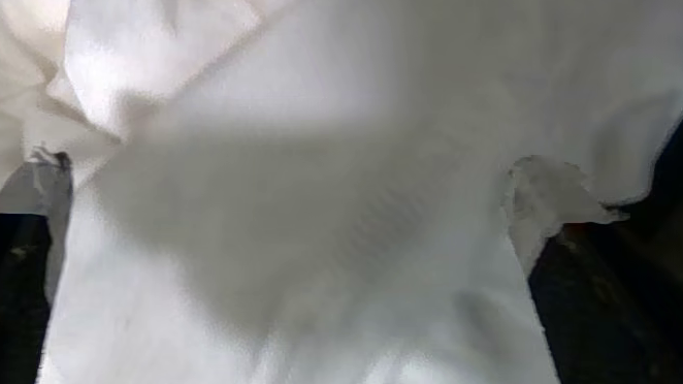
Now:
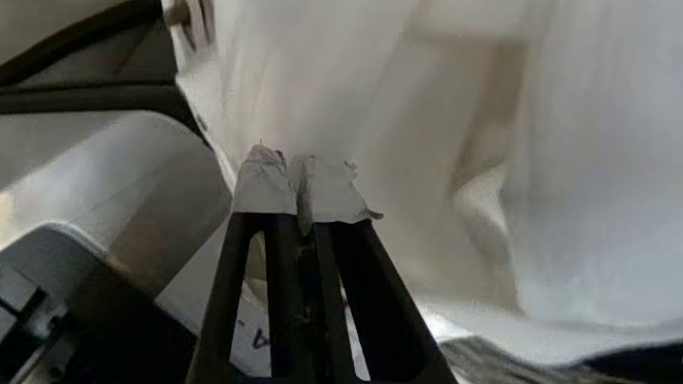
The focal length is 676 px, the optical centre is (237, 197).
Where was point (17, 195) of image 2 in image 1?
out of view
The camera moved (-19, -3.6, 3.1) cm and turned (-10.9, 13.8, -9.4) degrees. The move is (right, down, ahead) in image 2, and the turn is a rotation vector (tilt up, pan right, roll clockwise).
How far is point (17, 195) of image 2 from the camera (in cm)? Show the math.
Same point in image 1: out of view, so can't triangulate
Estimated depth ≈ 36.8 cm
